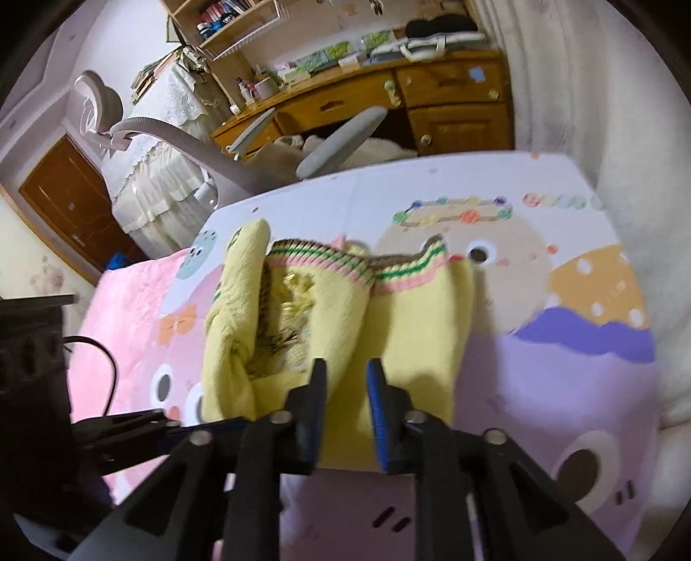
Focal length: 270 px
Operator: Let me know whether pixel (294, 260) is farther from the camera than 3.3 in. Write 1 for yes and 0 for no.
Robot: 1
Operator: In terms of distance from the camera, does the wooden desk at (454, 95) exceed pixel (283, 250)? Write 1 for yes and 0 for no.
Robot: 1
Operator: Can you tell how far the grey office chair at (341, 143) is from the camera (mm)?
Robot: The grey office chair at (341, 143) sits about 427 mm away.
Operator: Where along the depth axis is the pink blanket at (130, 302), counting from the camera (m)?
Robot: I'd say 0.803 m.
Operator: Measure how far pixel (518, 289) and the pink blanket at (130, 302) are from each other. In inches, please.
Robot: Somewhere around 46.8 in.
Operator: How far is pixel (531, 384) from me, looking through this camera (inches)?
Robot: Estimated at 5.8 in.
